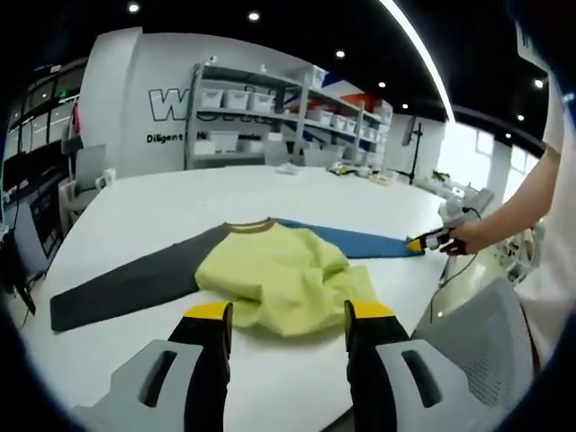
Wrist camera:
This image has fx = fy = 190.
1. Which object lies further away from the lens, the point at [288, 251] or the blue sleeve located at [361, 240]?
Given the point at [288, 251] and the blue sleeve located at [361, 240], the farther one from the lens is the blue sleeve located at [361, 240].
2. Does the camera see the point at [223, 344] from a shorter distance than the white table located at [180, 198]? Write 1 for yes and 0 for no.
1
3. Give me the direct distance from the blue sleeve located at [361, 240] to the point at [326, 175]. Answer in metres.
The distance from the blue sleeve located at [361, 240] to the point at [326, 175] is 0.865 metres.
